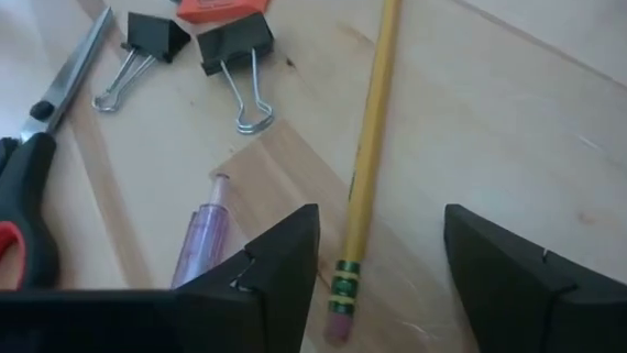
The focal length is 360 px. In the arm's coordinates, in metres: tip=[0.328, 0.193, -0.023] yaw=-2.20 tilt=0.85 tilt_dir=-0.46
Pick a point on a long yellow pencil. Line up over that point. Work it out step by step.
Long yellow pencil: pixel (370, 144)
Spot straight below the gripper: (385, 221)
Error right in the image: about -0.004 m
Error up in the image: about 0.028 m
Image right, in the arm's axes = (cos(yaw), sin(yaw)) = (cos(-2.20), sin(-2.20)) = (-0.589, -0.808)
Image up, in the arm's axes = (-sin(yaw), cos(yaw)) = (0.808, -0.589)
Move = error right * image right + error up * image up = -0.004 * (-0.589, -0.808) + 0.028 * (0.808, -0.589) = (0.025, -0.013) m
New position = tip + move = (0.328, 0.193) + (0.025, -0.013) = (0.353, 0.180) m
Length of the move = sqrt(0.025^2 + (-0.013)^2) = 0.028 m
Lined up to begin with (within 0.02 m)? 0.028 >= 0.02, so no
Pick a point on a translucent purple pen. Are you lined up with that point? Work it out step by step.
Translucent purple pen: pixel (206, 239)
Spot straight below the gripper: (385, 221)
Error right in the image: about -0.059 m
Error up in the image: about -0.004 m
Image right, in the arm's axes = (cos(yaw), sin(yaw)) = (cos(-2.20), sin(-2.20)) = (-0.589, -0.808)
Image up, in the arm's axes = (-sin(yaw), cos(yaw)) = (0.808, -0.589)
Move = error right * image right + error up * image up = -0.059 * (-0.589, -0.808) + (-0.004) * (0.808, -0.589) = (0.032, 0.050) m
New position = tip + move = (0.328, 0.193) + (0.032, 0.050) = (0.360, 0.243) m
Length of the move = sqrt(0.032^2 + 0.050^2) = 0.059 m
Lined up (within 0.02 m)? 0.059 >= 0.02, so no
